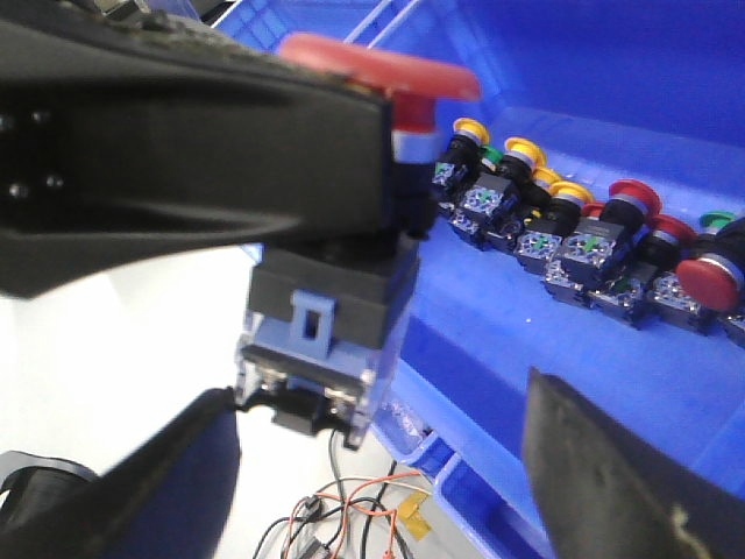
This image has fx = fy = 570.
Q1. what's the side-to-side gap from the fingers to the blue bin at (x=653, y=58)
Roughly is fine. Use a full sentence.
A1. The side offset from the fingertips to the blue bin at (x=653, y=58) works out to 0.21 m right.

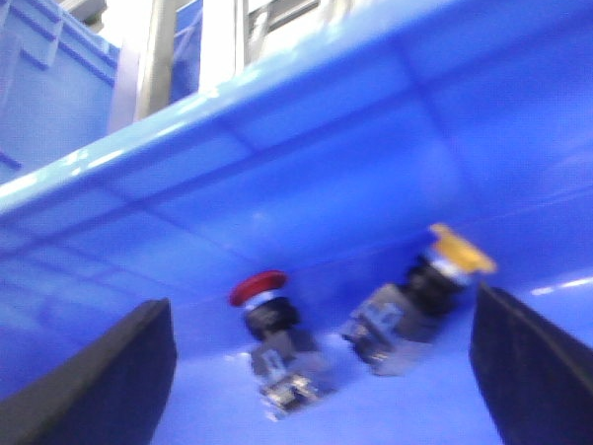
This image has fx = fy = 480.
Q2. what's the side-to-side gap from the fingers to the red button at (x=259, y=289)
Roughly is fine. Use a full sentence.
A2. The side offset from the fingertips to the red button at (x=259, y=289) works out to 0.04 m left.

